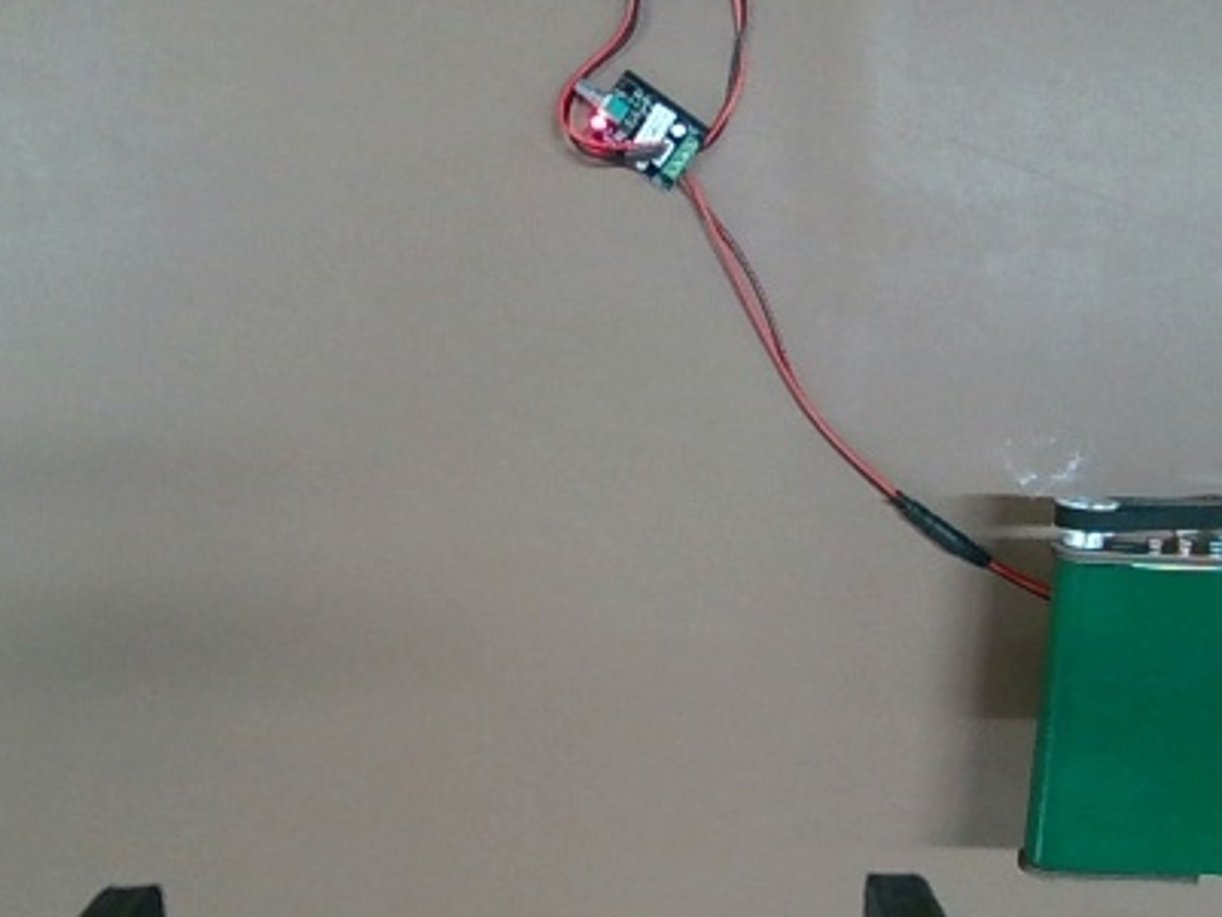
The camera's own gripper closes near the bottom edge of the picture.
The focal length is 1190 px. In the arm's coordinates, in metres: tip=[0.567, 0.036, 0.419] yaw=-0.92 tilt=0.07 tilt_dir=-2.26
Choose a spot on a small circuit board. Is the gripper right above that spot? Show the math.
Small circuit board: at (632, 114)
Where the gripper would land: (562, 450)
Offset right in the picture ≈ 0.037 m
Offset up in the picture ≈ 0.161 m
Picture right, in the arm's axes = (cos(yaw), sin(yaw)) = (cos(-0.92), sin(-0.92)) = (0.606, -0.796)
Picture up, in the arm's axes = (-sin(yaw), cos(yaw)) = (0.796, 0.606)
Move = offset right × picture right + offset up × picture up = 0.037 × (0.606, -0.796) + 0.161 × (0.796, 0.606) = (0.151, 0.068) m
New position = tip + move = (0.567, 0.036) + (0.151, 0.068) = (0.718, 0.104) m
Distance to move = √(0.151² + 0.068²) = 0.166 m
Lined up (within 0.02 m)? 0.166 ≥ 0.02, so no
